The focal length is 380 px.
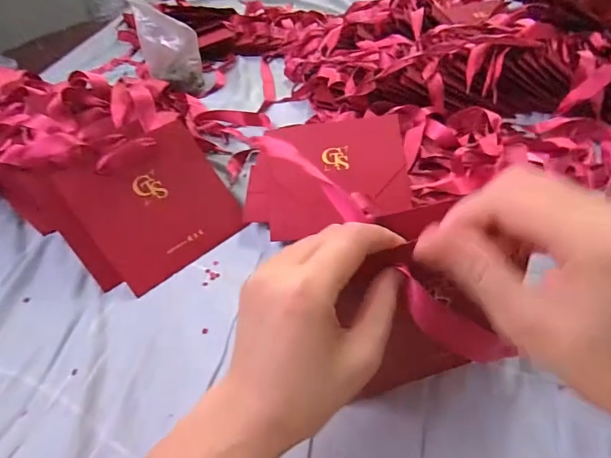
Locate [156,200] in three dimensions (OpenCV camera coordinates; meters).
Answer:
(-0.155, -0.030, 0.394)

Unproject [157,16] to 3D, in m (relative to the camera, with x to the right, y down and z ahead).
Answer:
(-0.236, -0.339, 0.607)

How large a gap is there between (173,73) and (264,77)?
160 mm

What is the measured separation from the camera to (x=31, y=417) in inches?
11.33

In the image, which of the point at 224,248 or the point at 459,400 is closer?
the point at 459,400

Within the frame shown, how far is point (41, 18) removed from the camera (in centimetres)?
122.8

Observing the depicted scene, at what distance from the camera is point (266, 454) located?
0.170 metres

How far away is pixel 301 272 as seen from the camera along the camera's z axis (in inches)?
6.56

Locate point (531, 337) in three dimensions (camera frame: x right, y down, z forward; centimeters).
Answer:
(9.1, 4.3, 15.1)

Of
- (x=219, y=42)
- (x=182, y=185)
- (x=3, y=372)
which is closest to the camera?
(x=3, y=372)

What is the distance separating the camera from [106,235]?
0.373 meters

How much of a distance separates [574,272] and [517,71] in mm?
492

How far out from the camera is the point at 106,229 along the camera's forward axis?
0.374 meters

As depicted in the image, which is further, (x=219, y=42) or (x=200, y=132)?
(x=219, y=42)

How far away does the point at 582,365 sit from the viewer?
14.3cm

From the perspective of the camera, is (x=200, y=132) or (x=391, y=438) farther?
(x=200, y=132)

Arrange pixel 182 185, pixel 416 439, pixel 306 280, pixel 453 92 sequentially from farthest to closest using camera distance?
pixel 453 92, pixel 182 185, pixel 416 439, pixel 306 280

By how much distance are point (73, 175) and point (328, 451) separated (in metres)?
0.334

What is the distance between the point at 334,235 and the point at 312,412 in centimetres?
8.1

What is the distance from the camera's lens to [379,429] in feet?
0.854

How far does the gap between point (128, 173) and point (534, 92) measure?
21.13 inches

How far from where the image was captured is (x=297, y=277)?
0.542ft

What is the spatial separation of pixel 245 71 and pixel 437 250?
0.665 m
